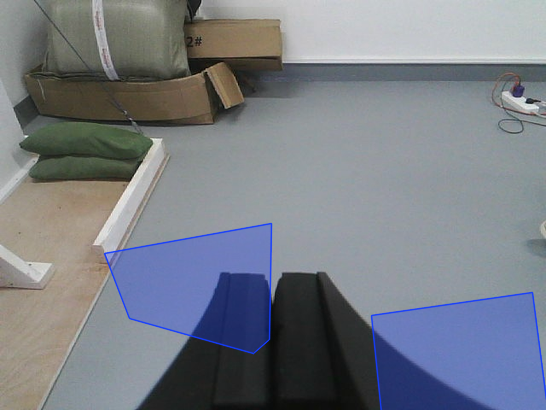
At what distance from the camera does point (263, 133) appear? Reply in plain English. Seen from the camera, point (263, 133) lies at a depth of 2.06 m.
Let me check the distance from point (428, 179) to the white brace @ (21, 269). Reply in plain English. The vector from point (428, 179) to the white brace @ (21, 269) has a length of 1.47 m.
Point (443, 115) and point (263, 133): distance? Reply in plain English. Point (443, 115) and point (263, 133) sit about 0.92 m from each other.
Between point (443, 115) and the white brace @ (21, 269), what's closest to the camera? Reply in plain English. Comparing how far point (443, 115) and the white brace @ (21, 269) are from the camera, the nearer is the white brace @ (21, 269).
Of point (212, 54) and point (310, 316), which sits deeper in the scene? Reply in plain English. Out of point (212, 54) and point (310, 316), the one further from the camera is point (212, 54).
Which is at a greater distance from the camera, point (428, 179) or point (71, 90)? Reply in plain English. Between point (428, 179) and point (71, 90), the object deeper in the scene is point (71, 90).
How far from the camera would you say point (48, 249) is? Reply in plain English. Point (48, 249) sits 1.42 m from the camera.
